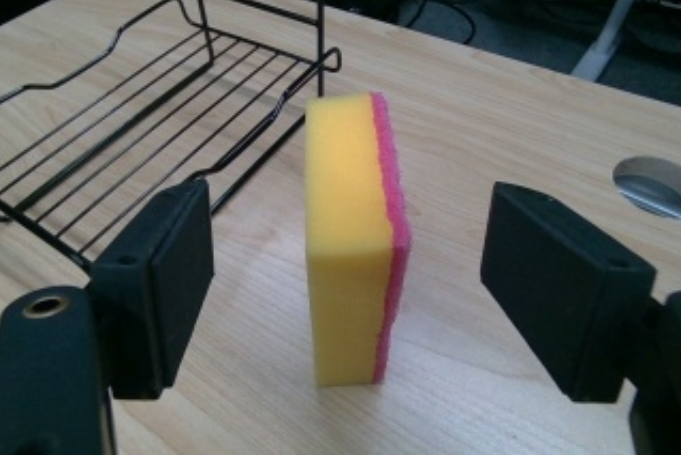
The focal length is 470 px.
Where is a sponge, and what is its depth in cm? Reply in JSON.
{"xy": [357, 225], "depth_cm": 13.0}
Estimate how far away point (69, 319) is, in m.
0.063
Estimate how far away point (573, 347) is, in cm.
7.5
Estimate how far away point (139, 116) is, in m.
0.344
